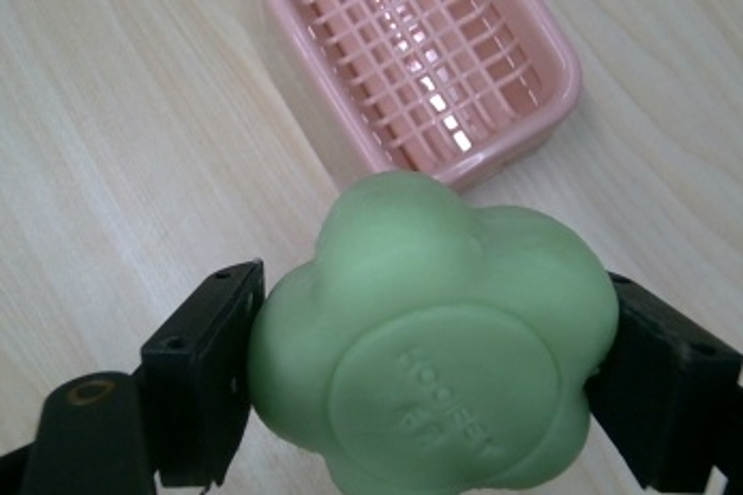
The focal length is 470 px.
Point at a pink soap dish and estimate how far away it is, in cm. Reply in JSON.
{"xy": [429, 84], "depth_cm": 18.3}
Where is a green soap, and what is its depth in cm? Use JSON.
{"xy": [433, 337], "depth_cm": 6.9}
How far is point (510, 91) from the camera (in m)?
0.181
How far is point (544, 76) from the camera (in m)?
0.169
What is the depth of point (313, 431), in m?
0.078
